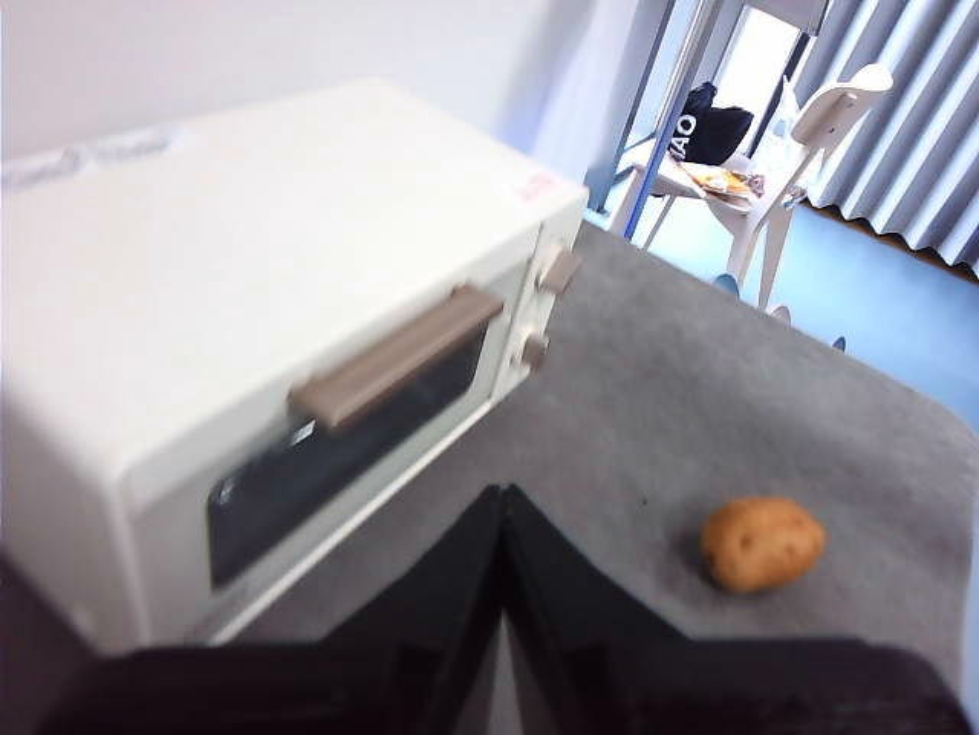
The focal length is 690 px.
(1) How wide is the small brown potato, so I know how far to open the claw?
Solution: 6.1 cm
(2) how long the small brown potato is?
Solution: 8.9 cm
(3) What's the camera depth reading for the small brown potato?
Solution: 48.3 cm
